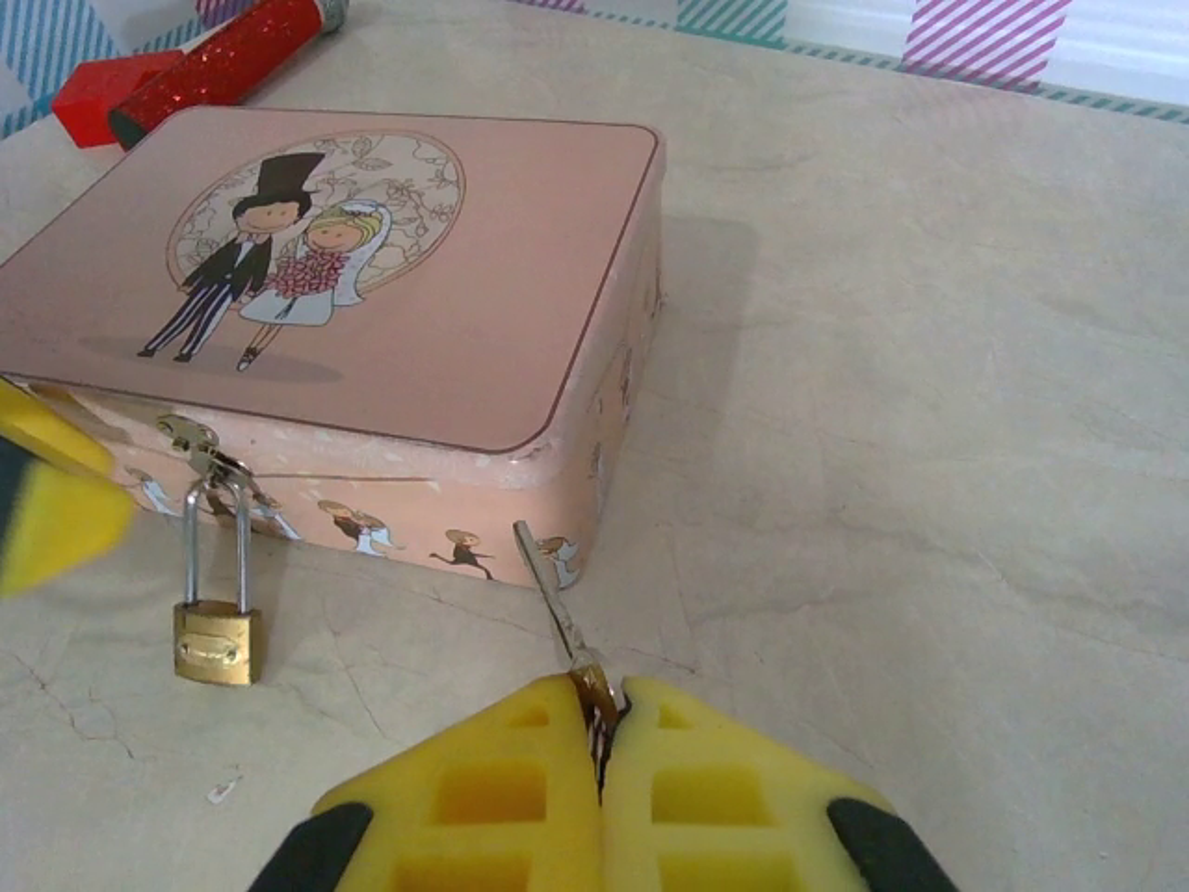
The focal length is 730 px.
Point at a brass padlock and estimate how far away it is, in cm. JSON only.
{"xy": [216, 632], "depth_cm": 25.0}
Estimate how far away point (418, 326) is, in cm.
23.9
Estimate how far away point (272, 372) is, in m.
0.233
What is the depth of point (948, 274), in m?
0.353
